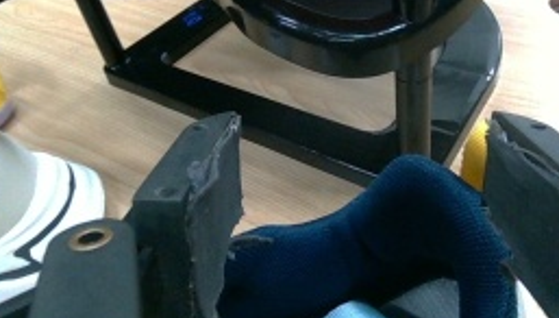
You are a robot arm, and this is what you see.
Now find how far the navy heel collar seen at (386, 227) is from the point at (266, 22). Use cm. 10.4
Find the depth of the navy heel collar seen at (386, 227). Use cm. 14.0
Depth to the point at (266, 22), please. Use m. 0.199
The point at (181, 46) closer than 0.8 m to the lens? yes
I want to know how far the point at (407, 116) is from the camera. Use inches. 8.3
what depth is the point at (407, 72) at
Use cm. 19.3
